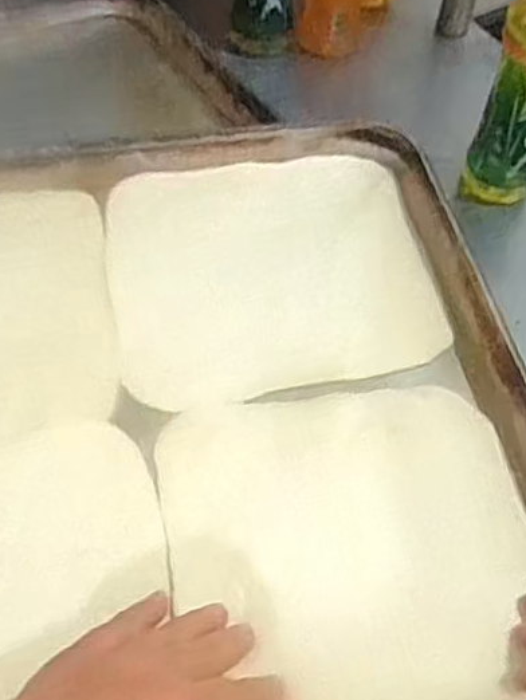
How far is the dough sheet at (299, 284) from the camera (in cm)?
49.2
